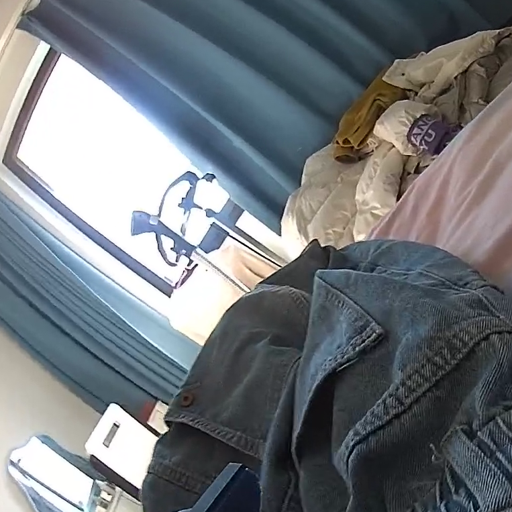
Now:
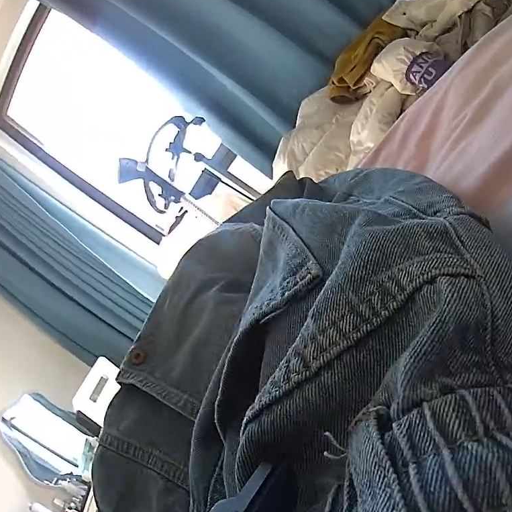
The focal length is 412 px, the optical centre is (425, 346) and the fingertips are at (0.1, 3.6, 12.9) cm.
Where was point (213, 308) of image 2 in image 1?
[263, 358]
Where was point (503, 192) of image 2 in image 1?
[507, 263]
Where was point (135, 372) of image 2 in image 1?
[184, 413]
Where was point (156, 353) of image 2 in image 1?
[205, 397]
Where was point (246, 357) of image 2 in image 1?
[321, 398]
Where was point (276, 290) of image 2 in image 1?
[344, 345]
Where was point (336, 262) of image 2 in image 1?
[398, 324]
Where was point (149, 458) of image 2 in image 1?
[202, 487]
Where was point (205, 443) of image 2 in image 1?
[277, 468]
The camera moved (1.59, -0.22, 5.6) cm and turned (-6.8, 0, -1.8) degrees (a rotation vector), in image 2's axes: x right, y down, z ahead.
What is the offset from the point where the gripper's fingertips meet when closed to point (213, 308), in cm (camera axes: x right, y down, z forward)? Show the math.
Same point in image 1: (263, 358)
Lens distortion: too large to triangulate
Depth by eye ≈ 23.2 cm
Right of the camera ≈ -13.2 cm
Down from the camera ≈ -2.4 cm
From the fingertips = (right, down, depth) - fingertips = (-13.2, -2.4, 23.2) - (0.1, 3.6, 12.9) = (-13.3, -6.0, 10.3) cm
Would closing now pinch that exact spot? no
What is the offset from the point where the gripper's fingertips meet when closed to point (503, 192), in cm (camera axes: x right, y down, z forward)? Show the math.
Same point in image 1: (507, 263)
Lens distortion: too large to triangulate
Depth by eye ≈ 20.8 cm
Right of the camera ≈ 4.2 cm
Down from the camera ≈ -8.3 cm
From the fingertips = (right, down, depth) - fingertips = (4.2, -8.3, 20.8) - (0.1, 3.6, 12.9) = (4.1, -11.9, 7.9) cm
Would closing now pinch that exact spot? no
